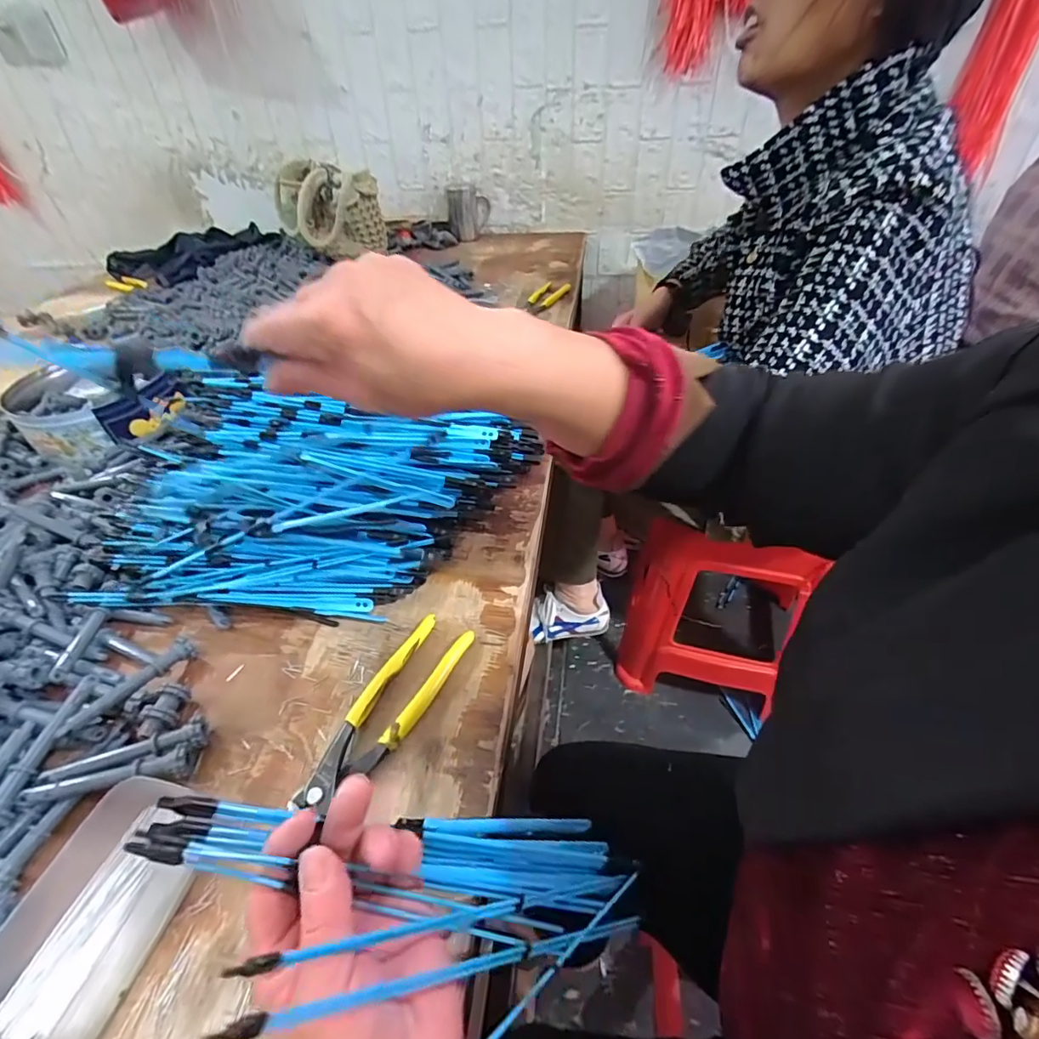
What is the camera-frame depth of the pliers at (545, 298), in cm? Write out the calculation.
Opposite edges: (528, 312), (567, 282)
True span across the view: about 9.5 cm
Span in pixels = sqrt((567 - 528)^2 + (312 - 282)^2) = 49 px
Focal length: about 500 px
Depth = focal length * true span / span in pixels = 500 * 9.5 / 49 = 96.9 cm
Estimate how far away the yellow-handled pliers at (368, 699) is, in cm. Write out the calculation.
Opposite edges: (434, 616), (289, 810)
True span across the view: about 17.5 cm
Span in pixels = sqrt((434 - 289)^2 + (810 - 616)^2) = 242 px
Depth = focal length * true span / span in pixels = 500 * 17.5 / 242 = 36.2 cm
